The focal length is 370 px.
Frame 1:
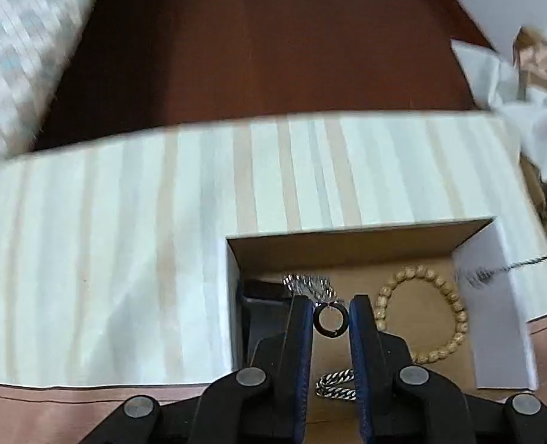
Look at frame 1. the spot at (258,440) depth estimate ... 0.07 metres
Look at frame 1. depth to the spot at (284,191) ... 0.30 metres
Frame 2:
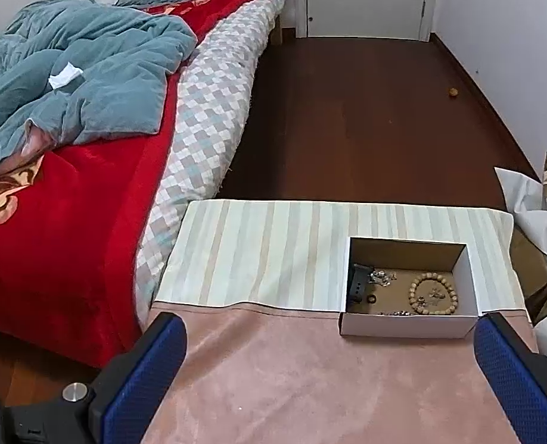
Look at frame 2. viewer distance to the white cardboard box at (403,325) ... 0.43 metres
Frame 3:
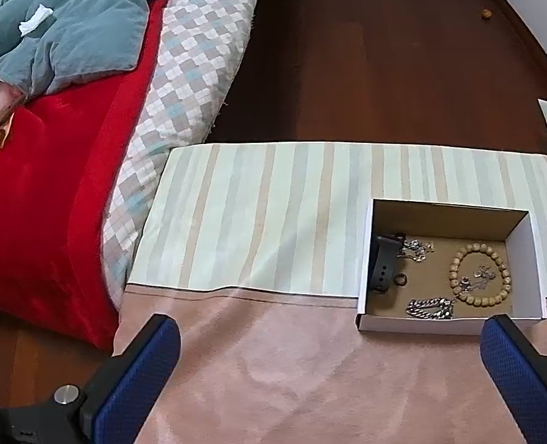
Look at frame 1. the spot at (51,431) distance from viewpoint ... 0.21 metres
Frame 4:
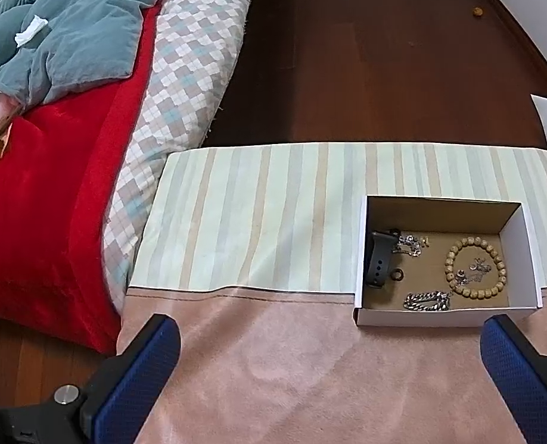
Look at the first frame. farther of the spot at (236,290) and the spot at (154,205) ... the spot at (154,205)
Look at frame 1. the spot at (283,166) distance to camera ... 0.30 metres
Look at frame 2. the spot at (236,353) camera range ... 0.47 metres
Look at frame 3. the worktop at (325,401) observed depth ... 0.33 metres
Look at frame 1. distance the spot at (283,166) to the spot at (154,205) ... 0.11 metres
